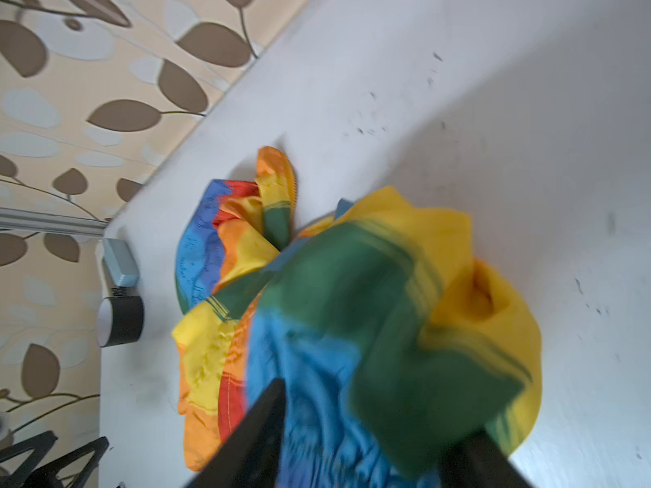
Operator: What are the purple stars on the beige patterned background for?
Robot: The pattern shows brown and pale leaves, not purple stars.
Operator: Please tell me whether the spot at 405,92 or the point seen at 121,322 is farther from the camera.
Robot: The point seen at 121,322.
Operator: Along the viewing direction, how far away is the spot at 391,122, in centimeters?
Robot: Approximately 27.0 cm.
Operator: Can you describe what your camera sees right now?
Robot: A crumpled, shiny, multicoloured piece of fabric lies on a white surface, with blurry dark gripper fingers at the bottom edge of the view. A small round dark object and a pale blue block sit near the surface's left edge. Behind them is a beige covering patterned with brown and pale leaves.
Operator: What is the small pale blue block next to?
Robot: It is next to the small round dark object, near the edge of the white surface.
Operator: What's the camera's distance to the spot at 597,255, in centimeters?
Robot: Approximately 16.1 cm.
